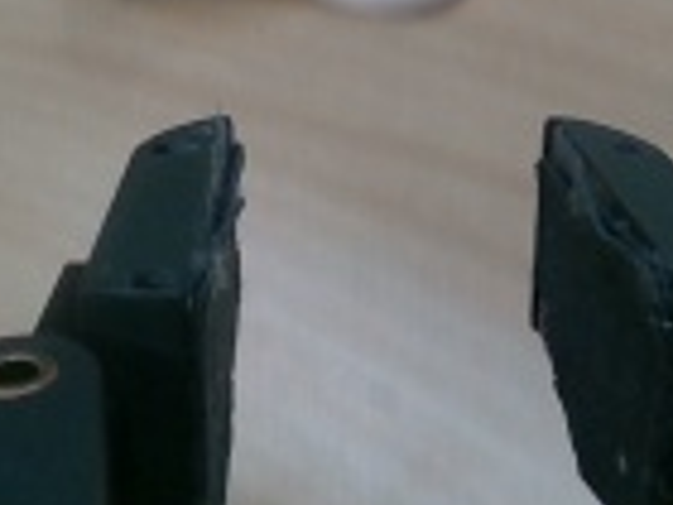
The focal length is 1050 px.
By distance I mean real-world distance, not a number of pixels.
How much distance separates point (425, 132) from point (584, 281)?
116 mm

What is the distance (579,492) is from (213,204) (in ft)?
0.308

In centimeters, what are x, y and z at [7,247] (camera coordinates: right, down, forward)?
(-6.5, -0.1, 20.3)

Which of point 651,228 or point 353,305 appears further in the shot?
point 353,305

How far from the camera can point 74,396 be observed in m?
0.069

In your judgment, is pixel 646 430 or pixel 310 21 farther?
pixel 310 21

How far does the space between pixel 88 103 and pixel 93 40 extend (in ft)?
0.062

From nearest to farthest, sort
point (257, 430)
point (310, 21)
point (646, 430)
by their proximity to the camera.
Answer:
point (646, 430) → point (257, 430) → point (310, 21)

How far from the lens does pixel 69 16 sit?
23.6 cm

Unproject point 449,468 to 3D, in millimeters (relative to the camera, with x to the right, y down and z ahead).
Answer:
(17, 33, 165)

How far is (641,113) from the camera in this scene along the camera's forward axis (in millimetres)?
193

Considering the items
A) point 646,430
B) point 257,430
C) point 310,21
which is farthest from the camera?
point 310,21

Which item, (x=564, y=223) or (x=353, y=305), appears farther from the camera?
(x=353, y=305)

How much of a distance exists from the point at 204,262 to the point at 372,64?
139 millimetres

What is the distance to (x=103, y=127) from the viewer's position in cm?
21.6

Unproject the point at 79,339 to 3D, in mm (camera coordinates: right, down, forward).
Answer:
(-19, 6, 76)

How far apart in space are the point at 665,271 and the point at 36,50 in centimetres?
18.7

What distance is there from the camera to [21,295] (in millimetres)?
196

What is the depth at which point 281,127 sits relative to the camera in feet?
0.678

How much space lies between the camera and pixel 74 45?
23.0cm

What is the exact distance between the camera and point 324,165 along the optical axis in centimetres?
20.0

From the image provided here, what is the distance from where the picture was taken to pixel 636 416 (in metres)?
0.079

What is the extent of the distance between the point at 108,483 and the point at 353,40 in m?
0.164
